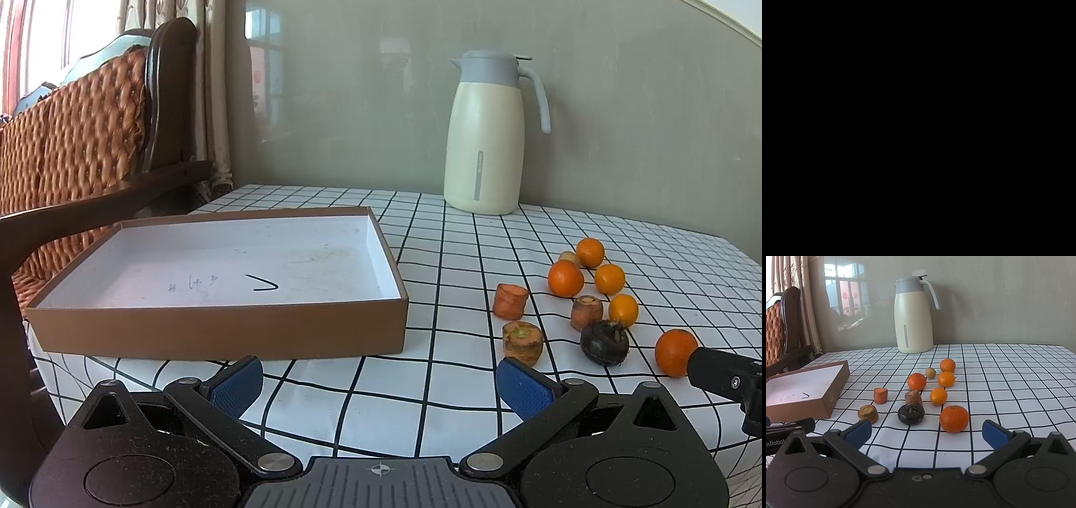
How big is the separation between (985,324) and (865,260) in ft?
1.97

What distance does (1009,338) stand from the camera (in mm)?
633

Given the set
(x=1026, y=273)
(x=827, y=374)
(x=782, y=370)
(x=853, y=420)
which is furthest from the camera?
(x=782, y=370)

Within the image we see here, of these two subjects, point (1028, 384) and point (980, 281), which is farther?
point (980, 281)

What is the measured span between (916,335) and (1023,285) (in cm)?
49.3

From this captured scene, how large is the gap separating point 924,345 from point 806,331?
25.88 inches

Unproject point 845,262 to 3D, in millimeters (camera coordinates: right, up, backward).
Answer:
(-364, 560, -604)

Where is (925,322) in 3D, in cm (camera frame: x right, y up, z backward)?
(1.4, 20.4, -56.5)

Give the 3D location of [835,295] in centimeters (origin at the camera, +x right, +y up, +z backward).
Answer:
(-42.0, 41.9, -68.4)

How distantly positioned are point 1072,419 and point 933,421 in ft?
0.82

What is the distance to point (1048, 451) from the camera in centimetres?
5.9

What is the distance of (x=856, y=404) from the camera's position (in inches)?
13.28

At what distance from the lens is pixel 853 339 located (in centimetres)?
76.8

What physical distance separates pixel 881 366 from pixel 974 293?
0.45m

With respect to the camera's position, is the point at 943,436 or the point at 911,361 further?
the point at 911,361

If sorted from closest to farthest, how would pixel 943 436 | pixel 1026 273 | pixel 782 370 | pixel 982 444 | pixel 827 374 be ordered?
pixel 982 444
pixel 943 436
pixel 827 374
pixel 1026 273
pixel 782 370

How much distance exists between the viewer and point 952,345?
25.31 inches

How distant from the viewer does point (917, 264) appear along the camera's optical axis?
1.882ft

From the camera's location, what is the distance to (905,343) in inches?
22.96

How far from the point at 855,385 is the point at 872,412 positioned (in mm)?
179

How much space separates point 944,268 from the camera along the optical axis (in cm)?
56.4

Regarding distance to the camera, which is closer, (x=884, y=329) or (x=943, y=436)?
(x=943, y=436)

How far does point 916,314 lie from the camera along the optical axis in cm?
54.1
